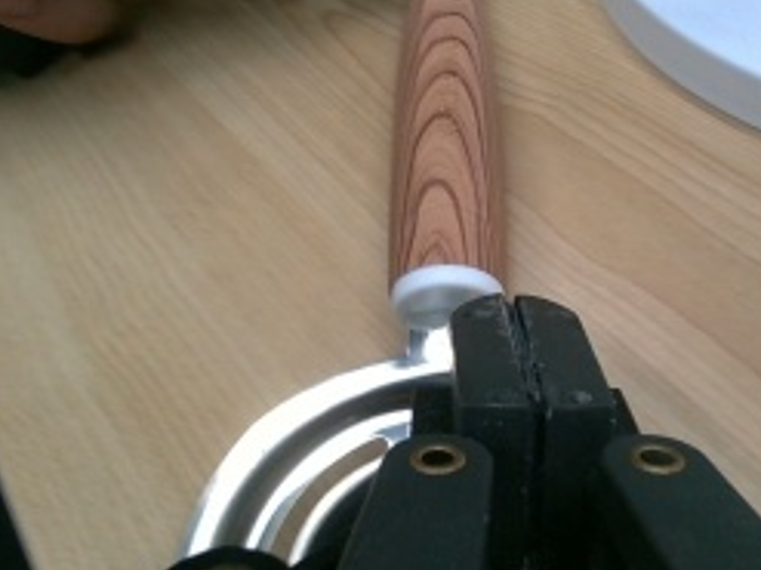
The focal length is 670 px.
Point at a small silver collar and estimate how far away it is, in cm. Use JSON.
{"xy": [442, 291], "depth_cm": 10.8}
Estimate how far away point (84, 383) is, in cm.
13.8
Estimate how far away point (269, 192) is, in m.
0.16
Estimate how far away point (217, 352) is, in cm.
13.7
